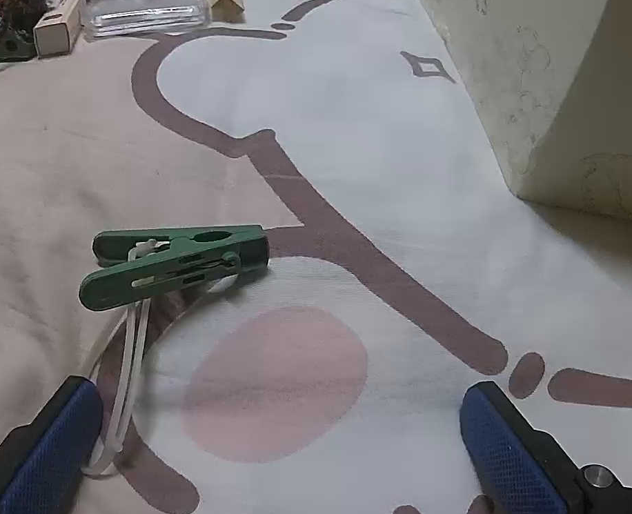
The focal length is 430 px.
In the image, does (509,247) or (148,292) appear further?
(509,247)

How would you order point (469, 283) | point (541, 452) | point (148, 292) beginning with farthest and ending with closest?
point (469, 283), point (148, 292), point (541, 452)

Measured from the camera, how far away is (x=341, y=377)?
10.0 cm

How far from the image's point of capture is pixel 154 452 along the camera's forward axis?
82mm

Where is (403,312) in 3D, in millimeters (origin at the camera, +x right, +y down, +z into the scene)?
(24, 15, 114)

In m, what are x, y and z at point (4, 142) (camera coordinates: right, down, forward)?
(-0.118, -0.045, 0.127)

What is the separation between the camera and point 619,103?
0.11m

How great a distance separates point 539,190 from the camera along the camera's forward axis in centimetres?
15.1

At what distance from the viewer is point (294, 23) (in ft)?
0.71

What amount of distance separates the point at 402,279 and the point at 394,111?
8.6 cm

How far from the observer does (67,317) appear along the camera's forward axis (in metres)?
0.10

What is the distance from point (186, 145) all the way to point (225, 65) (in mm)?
60

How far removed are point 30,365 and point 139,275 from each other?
3.8 centimetres

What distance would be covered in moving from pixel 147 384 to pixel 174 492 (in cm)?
2.6

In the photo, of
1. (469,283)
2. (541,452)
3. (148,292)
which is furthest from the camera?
(469,283)

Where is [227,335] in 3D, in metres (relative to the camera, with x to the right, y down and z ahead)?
(-0.022, 0.019, 0.102)

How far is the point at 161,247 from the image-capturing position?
100 millimetres

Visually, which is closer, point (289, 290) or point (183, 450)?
point (183, 450)

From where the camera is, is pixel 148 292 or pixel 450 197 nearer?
pixel 148 292

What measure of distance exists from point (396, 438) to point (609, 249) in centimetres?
12.2

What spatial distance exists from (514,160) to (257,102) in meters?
0.10

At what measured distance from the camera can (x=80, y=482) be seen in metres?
0.07

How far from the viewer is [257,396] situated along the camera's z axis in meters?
0.09
